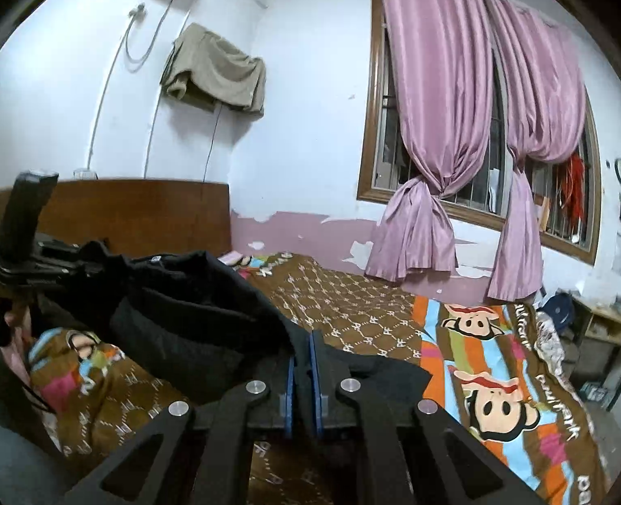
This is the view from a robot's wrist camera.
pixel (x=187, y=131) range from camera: 1.2 m.
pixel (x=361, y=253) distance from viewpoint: 1.5 m.
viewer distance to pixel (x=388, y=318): 0.8 m.
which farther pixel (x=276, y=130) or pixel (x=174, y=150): Pixel (x=276, y=130).
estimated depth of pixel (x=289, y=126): 1.5 m.
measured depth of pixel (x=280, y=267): 1.2 m.
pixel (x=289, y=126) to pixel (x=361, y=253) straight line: 0.9 m.
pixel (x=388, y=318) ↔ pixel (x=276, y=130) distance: 1.4 m.
